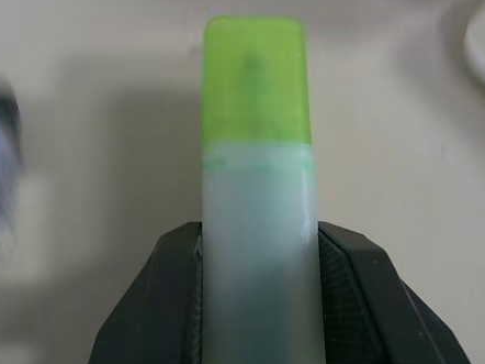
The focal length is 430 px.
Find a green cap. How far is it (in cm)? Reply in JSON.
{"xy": [256, 85], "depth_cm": 9.7}
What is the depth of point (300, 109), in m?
0.096
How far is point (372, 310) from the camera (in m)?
0.065
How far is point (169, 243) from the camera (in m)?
0.083
